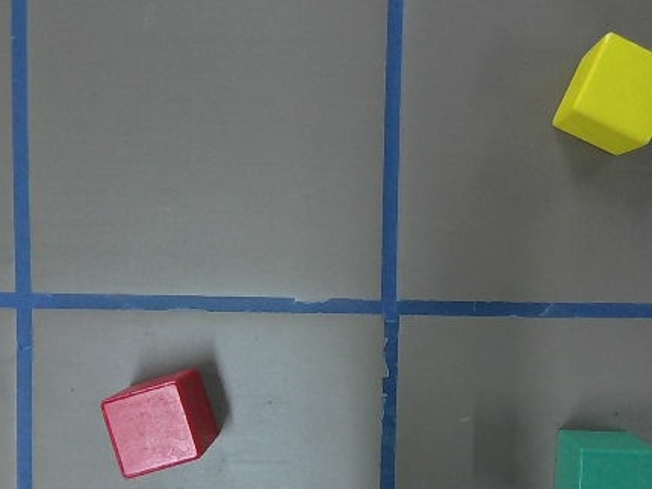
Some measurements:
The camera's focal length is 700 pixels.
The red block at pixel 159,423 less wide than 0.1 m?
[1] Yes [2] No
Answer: [1]
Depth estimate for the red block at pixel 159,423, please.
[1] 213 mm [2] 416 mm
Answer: [2]
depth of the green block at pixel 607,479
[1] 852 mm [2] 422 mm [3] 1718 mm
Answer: [2]
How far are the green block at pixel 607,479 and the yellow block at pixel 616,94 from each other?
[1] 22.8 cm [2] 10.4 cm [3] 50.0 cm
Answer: [1]
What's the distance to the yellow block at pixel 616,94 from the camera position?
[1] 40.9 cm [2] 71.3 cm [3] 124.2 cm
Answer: [1]
